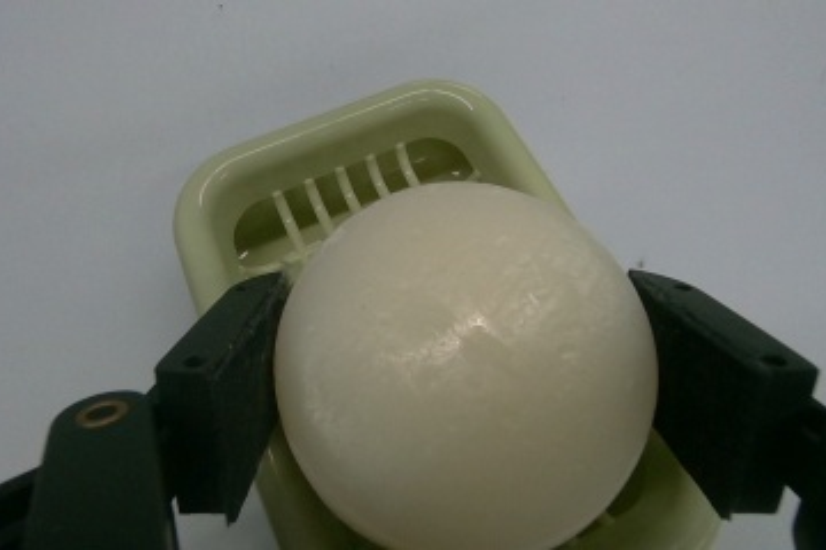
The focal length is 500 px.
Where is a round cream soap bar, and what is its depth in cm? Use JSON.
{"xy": [466, 363], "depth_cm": 7.1}
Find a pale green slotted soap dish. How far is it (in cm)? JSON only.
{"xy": [276, 189], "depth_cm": 12.6}
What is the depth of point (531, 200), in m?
0.086
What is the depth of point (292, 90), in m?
0.165
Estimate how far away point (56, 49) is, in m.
0.170
